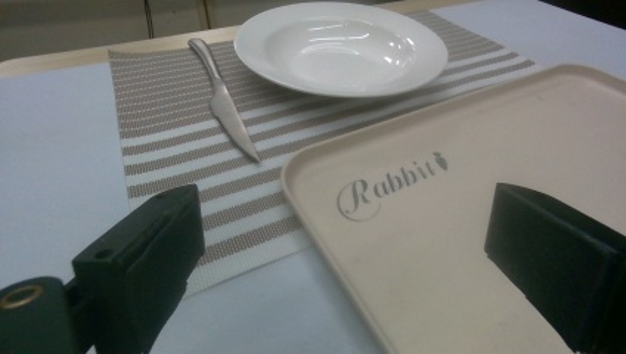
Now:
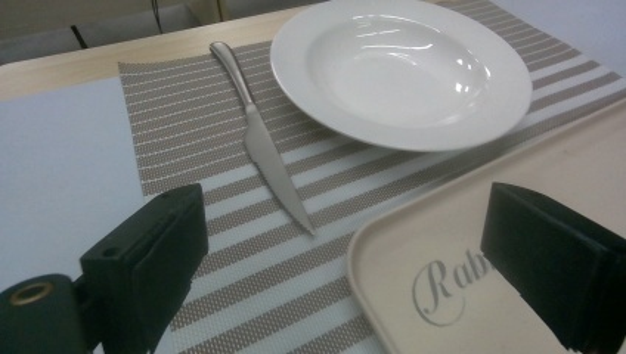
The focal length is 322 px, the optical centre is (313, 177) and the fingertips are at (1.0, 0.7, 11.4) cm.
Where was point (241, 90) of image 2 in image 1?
[210, 70]
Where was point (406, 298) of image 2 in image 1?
[331, 203]
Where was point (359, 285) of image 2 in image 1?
[293, 194]
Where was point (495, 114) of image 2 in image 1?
[414, 74]
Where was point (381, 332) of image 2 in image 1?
[311, 229]
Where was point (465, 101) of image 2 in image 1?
[396, 70]
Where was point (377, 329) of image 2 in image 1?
[307, 227]
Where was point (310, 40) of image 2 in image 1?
[269, 32]
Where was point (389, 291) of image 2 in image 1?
[317, 199]
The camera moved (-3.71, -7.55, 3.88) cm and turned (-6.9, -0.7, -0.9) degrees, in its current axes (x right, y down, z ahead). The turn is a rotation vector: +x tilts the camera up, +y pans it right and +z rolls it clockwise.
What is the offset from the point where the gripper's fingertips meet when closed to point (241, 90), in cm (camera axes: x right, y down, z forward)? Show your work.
Match in image 1: (210, 70)
Lens distortion: small
Without the rotation = (210, 70) rotated by (6.9, 0.7, 0.9) degrees = (211, 24)
Disparity in y = 24 - 90 = -66 px
Pixels from centre = 24 - 177 = -153 px
Depth = (focal length × move down - pixels from centre × move ahead) / disparity = (322 × (-7.55) - (-153) × 3.88) / (-66) = (-2431.1 - (-593.64)) / (-66) = -1837.46 / (-66) = 27.8 cm
Right of the camera = (x - centre x) × depth / focal length = (241 - 313) × 27.8 / 322 = -6.2 cm
Down from the camera = (y - centre y) × depth / focal length = (90 - 177) × 27.8 / 322 = -7.5 cm
From the fingertips = (right, down, depth) - fingertips = (-6.2, -7.5, 27.8) - (1.0, 0.7, 11.4) = (-7.2, -8.2, 16.4) cm
Is that point where the fingertips would close? no
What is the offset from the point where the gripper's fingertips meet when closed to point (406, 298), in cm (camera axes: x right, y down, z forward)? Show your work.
Match in image 1: (331, 203)
Lens distortion: small
Without the rotation = (331, 203) rotated by (6.9, 0.7, 0.9) degrees = (335, 164)
Disparity in y = 164 - 298 = -134 px
Pixels from centre = 164 - 177 = -13 px
Depth = (focal length × move down - pixels from centre × move ahead) / disparity = (322 × (-7.55) - (-13) × 3.88) / (-134) = (-2431.1 - (-50.44)) / (-134) = -2380.66 / (-134) = 17.8 cm
Right of the camera = (x - centre x) × depth / focal length = (406 - 313) × 17.8 / 322 = 5.1 cm
Down from the camera = (y - centre y) × depth / focal length = (298 - 177) × 17.8 / 322 = 6.7 cm
From the fingertips = (right, down, depth) - fingertips = (5.1, 6.7, 17.8) - (1.0, 0.7, 11.4) = (4.1, 6.0, 6.4) cm
Is that point where the fingertips would close? no
